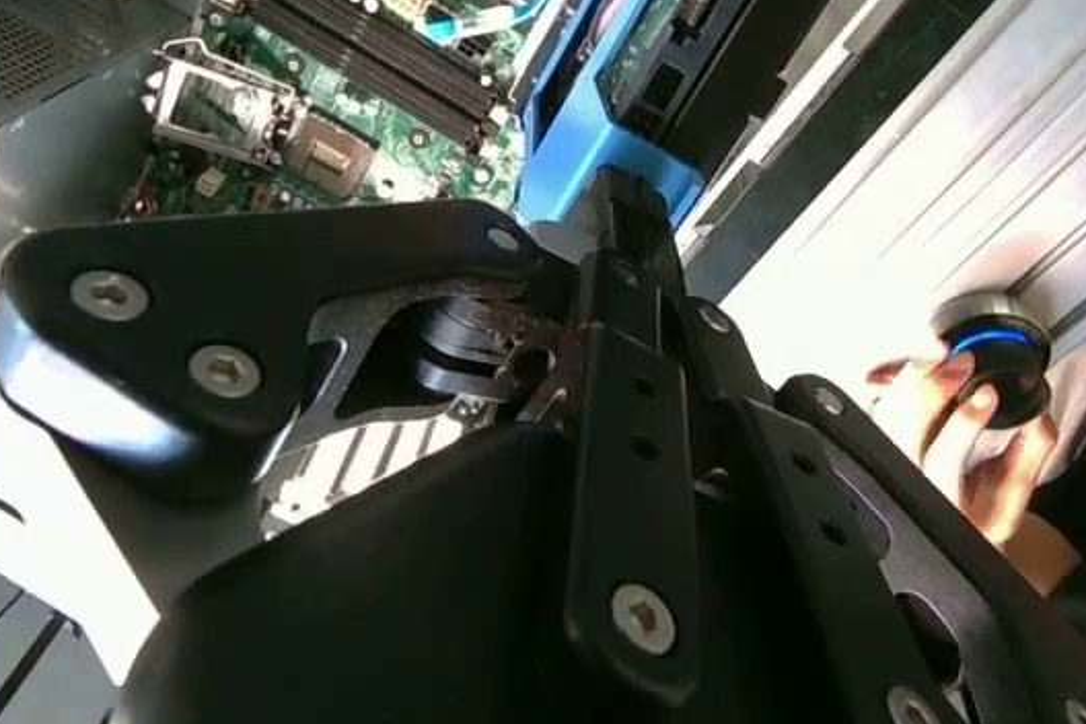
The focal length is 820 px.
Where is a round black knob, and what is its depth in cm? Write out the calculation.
Location: (990, 326)
Opposite edges: (980, 293), (1020, 425)
Apparent size = √((1020 − 980)² + (425 − 293)²) = 138 px
True size ≈ 7.6 cm
Depth = focal length × true size / apparent size = 820 × 7.6 / 138 = 45.2 cm
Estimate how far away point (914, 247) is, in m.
0.463
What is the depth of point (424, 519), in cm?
7.2
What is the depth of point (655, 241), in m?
0.142
